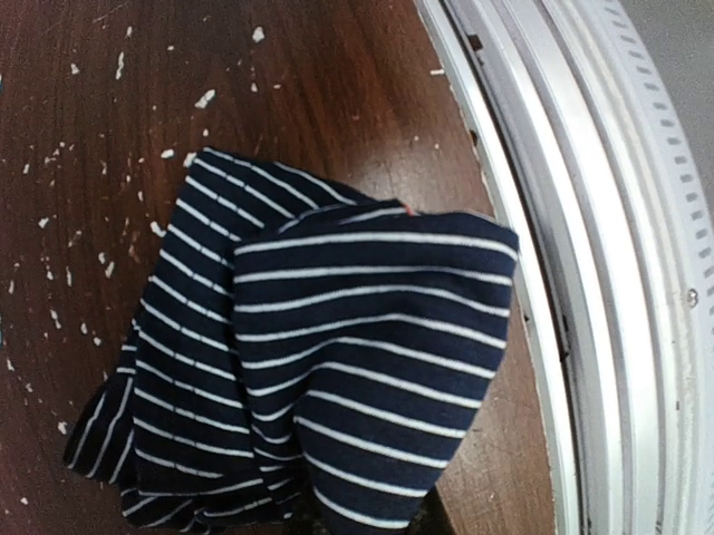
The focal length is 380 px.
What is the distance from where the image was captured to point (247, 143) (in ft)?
0.362

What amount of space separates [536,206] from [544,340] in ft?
0.188

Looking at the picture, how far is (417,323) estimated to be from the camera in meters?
0.070

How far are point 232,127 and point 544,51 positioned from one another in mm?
144

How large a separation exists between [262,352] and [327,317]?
1.6cm

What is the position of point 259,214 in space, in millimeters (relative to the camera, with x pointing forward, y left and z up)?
(93, 28, 16)

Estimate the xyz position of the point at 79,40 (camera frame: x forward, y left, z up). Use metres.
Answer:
(0.098, 0.115, 0.095)

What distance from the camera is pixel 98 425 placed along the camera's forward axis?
8.7 centimetres

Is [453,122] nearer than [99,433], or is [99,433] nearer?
[99,433]

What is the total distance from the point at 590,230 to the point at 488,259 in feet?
0.319

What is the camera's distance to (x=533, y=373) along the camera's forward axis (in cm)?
12.5

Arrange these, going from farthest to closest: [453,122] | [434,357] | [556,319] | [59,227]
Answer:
[556,319]
[453,122]
[59,227]
[434,357]

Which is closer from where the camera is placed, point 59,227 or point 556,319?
point 59,227

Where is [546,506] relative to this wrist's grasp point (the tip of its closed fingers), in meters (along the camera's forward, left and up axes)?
(0.029, -0.072, -0.042)

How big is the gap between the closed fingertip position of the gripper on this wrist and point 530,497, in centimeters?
7.7

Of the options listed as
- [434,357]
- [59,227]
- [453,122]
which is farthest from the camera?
[453,122]

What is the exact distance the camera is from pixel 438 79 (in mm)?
127

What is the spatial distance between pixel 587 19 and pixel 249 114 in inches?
7.49

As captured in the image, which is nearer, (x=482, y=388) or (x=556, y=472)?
(x=482, y=388)

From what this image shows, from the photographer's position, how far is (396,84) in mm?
123

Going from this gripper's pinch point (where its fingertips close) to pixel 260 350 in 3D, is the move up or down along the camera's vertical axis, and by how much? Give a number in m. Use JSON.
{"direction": "up", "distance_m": 0.037}

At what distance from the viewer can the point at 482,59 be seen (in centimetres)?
14.8

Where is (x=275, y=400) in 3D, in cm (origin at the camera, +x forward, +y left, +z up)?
(7.8, 2.0, -2.7)

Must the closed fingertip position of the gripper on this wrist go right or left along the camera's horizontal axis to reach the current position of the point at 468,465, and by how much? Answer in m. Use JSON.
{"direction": "right", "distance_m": 0.034}

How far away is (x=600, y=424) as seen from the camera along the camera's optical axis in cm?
13.3

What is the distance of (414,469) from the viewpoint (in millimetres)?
63

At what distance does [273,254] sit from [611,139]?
0.164m
